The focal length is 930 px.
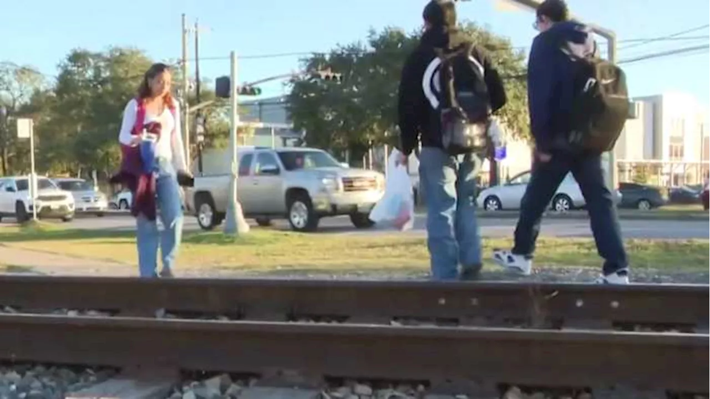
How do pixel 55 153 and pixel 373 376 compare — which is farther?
pixel 55 153

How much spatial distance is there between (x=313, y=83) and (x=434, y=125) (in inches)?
1871

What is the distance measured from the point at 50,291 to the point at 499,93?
3508 millimetres

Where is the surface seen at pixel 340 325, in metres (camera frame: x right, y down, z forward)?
(-0.07, 0.60, 4.45)

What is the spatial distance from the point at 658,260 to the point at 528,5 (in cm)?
465

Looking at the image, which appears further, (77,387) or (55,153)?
(55,153)

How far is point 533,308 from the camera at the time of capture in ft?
18.0

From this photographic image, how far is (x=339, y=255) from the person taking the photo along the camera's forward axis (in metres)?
11.8

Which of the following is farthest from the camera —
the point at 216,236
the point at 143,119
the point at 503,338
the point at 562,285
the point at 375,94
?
the point at 375,94

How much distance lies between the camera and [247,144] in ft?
240

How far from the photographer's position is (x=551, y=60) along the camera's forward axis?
5789 mm

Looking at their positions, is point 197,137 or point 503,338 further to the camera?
point 197,137

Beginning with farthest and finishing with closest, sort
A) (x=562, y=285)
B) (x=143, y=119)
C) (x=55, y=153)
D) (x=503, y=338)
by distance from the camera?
(x=55, y=153)
(x=143, y=119)
(x=562, y=285)
(x=503, y=338)

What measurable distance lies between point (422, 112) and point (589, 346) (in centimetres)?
266

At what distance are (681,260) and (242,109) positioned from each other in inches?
2551

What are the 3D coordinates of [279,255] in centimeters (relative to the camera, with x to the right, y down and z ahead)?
(-97, 72, 1211)

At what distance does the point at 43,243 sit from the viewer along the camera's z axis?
1502 centimetres

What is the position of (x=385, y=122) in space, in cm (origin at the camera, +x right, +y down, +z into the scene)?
(167, -416, 5053)

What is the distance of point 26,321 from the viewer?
16.4 ft

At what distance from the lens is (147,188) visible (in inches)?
282

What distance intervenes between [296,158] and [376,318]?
47.4 ft

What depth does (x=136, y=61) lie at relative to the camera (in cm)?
6562

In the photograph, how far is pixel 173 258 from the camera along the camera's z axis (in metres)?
7.53
